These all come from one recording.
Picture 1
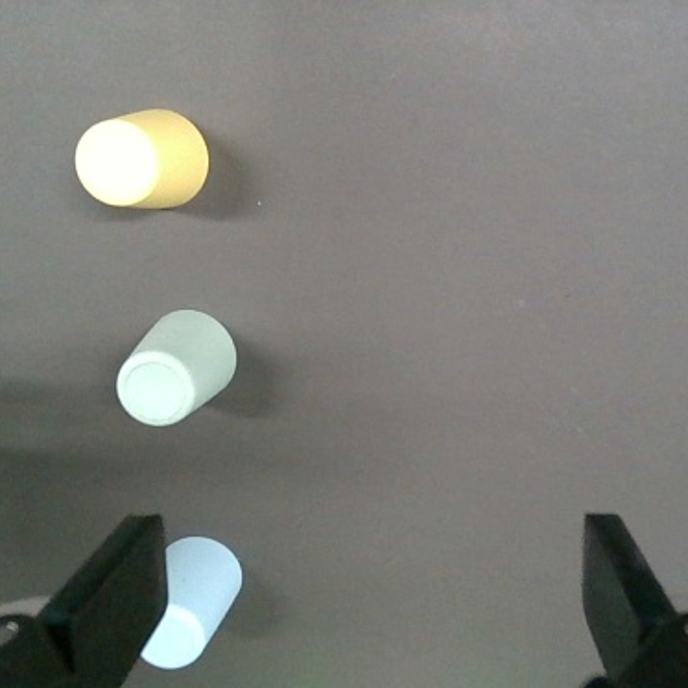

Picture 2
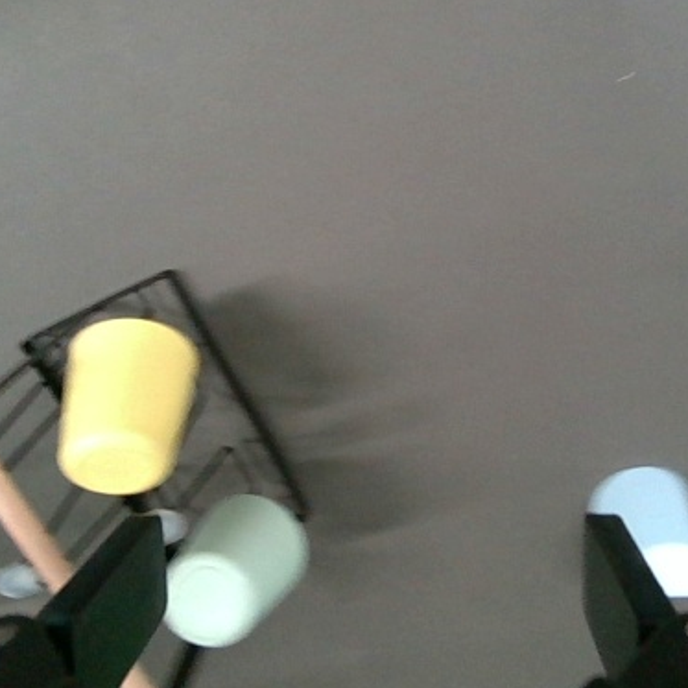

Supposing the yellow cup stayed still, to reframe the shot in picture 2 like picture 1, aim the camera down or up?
Down.
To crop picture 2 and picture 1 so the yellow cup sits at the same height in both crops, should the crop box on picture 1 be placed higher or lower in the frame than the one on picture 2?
Higher.
